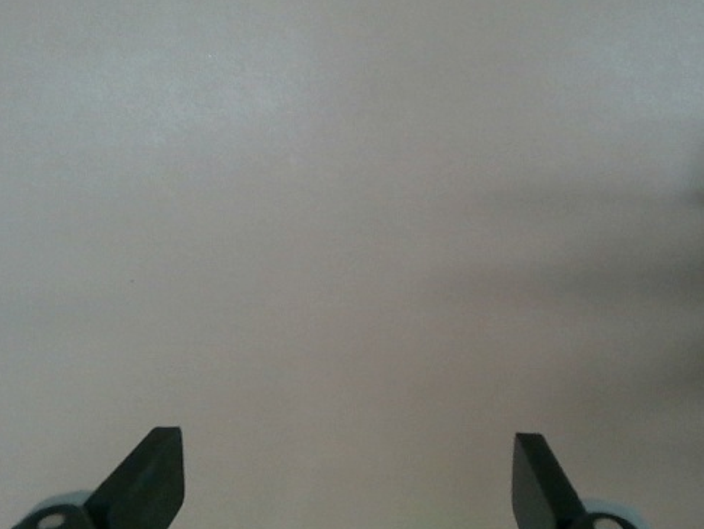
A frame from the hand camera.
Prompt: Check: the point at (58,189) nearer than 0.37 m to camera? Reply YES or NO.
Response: NO

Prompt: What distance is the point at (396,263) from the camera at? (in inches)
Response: Roughly 24 in from the viewpoint.

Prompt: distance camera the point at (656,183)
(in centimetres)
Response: That's 58 cm.

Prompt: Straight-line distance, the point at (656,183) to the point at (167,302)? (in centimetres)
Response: It comes to 55 cm.

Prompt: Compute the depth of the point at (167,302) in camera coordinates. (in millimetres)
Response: The depth is 635 mm.

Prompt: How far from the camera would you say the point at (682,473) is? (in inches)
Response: Looks like 25 in.

